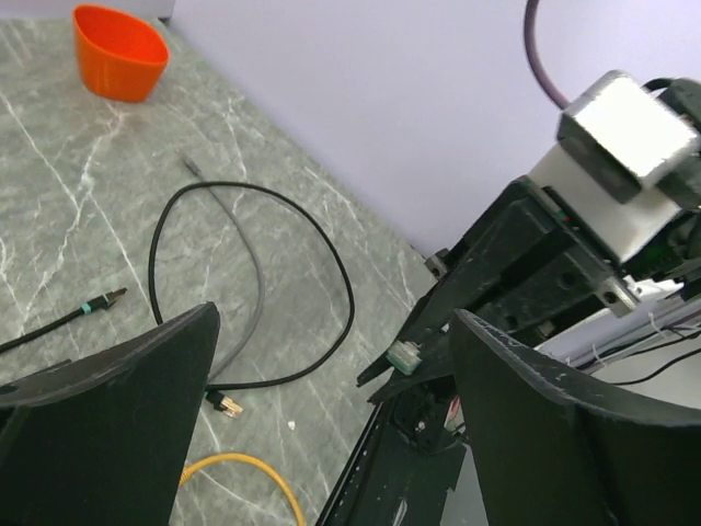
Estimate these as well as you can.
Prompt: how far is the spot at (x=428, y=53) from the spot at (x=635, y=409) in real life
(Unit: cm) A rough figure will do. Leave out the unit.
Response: 69

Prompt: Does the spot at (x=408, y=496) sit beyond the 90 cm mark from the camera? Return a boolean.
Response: False

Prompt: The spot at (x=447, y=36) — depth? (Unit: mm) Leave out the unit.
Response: 636

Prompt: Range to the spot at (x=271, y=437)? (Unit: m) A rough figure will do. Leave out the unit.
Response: 0.43

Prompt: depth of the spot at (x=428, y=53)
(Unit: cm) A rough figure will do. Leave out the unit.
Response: 66

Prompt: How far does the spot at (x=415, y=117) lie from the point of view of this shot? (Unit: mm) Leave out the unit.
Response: 714

